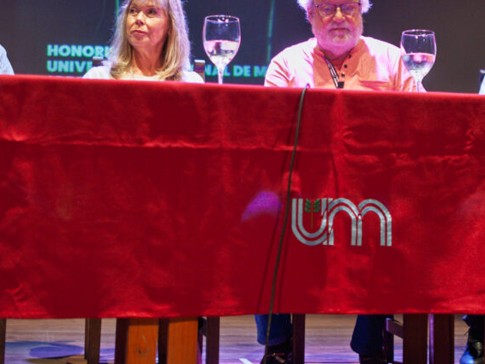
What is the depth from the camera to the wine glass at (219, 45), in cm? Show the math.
Opposite edges: (220, 14), (220, 84)
Physical size parallel to the image plane ≈ 16.9 cm
Size in the image = 84 − 14 = 70 px
Focal length ≈ 770 px
Depth = focal length × physical size ÷ size in the image = 770 × 16.9 ÷ 70 = 185.9 cm
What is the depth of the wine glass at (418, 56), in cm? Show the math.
Opposite edges: (419, 29), (419, 91)
Physical size parallel to the image plane ≈ 15.0 cm
Size in the image = 91 − 29 = 62 px
Depth = focal length × physical size ÷ size in the image = 770 × 15.0 ÷ 62 = 186.3 cm
